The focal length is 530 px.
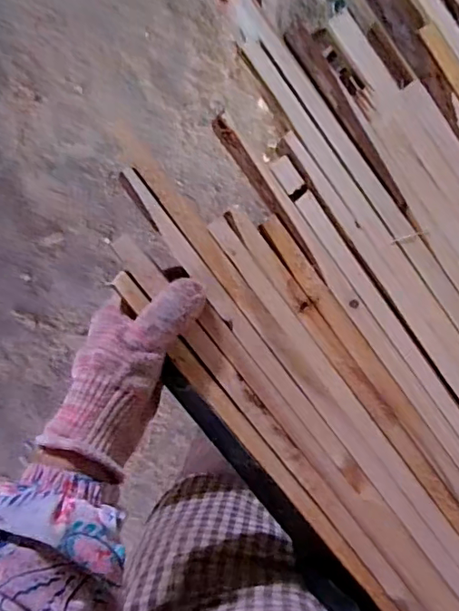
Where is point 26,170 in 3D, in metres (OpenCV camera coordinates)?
(-0.406, -0.271, 1.158)

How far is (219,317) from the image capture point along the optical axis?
38.2 centimetres

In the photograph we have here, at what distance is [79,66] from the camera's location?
111.5cm

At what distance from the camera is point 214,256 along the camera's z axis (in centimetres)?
38.1

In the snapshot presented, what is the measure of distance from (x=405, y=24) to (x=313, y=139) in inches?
3.87

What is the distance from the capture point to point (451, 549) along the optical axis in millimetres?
391

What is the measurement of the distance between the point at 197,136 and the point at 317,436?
0.873m

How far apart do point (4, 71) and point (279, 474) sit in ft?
3.412

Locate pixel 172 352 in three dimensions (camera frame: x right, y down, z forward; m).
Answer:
(-0.039, 0.034, 0.383)

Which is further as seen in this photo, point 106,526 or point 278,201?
point 278,201

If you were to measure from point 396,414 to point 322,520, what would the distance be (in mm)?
101

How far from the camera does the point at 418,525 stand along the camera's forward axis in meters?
0.390

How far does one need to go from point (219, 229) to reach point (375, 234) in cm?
11.1

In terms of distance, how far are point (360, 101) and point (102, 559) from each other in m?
0.343

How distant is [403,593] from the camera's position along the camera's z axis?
15.46 inches

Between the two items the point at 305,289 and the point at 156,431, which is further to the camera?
the point at 156,431

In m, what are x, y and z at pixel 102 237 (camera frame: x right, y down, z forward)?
(-0.267, -0.143, 1.200)

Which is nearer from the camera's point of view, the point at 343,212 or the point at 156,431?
the point at 343,212

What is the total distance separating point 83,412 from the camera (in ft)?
1.168

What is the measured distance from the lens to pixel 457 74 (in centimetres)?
35.9

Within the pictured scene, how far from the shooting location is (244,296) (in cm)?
38.2

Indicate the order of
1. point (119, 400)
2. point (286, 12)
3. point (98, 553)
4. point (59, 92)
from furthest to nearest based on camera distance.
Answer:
point (59, 92)
point (286, 12)
point (119, 400)
point (98, 553)

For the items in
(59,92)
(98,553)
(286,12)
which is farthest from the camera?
(59,92)
